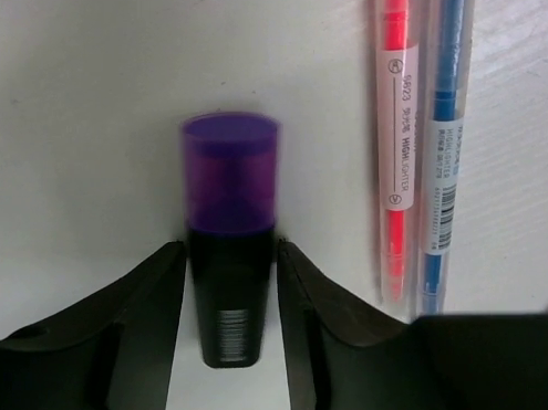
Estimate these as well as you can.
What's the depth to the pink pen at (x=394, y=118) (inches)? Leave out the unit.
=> 4.8
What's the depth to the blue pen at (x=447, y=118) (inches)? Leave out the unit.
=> 4.8
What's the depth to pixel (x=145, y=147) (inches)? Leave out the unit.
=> 4.9
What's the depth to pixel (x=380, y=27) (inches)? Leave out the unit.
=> 4.2
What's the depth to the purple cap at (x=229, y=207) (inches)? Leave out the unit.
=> 4.8
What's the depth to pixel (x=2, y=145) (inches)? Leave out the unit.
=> 4.8
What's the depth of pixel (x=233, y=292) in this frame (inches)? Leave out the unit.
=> 5.5
